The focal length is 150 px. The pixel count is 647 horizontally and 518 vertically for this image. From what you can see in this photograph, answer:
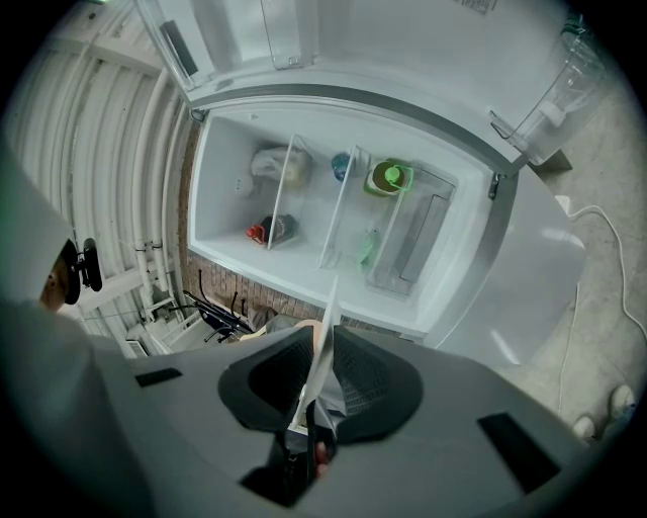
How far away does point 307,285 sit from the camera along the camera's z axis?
400mm

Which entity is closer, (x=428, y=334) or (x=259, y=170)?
(x=428, y=334)

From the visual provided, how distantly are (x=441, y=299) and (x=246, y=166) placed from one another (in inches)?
30.41

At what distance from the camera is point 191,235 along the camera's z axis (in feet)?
1.369

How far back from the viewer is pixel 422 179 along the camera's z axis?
13.41 inches

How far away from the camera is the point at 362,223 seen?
2.309 ft

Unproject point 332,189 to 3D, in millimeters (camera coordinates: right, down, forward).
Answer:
(35, -318, 688)

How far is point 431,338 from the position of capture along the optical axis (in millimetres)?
326

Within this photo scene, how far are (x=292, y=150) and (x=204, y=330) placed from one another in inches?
59.03

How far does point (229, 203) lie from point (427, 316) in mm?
742

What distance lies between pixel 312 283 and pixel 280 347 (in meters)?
0.344

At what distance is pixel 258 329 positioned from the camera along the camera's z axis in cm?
62.1

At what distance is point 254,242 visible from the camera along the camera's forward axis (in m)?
0.559

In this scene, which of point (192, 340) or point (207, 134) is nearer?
point (207, 134)

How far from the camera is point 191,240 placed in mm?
424

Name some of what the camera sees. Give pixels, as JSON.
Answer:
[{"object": "plate", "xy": [325, 348]}]

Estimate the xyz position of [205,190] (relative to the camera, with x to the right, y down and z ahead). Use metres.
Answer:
(-0.381, -0.213, 0.396)

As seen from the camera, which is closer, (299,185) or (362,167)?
(362,167)
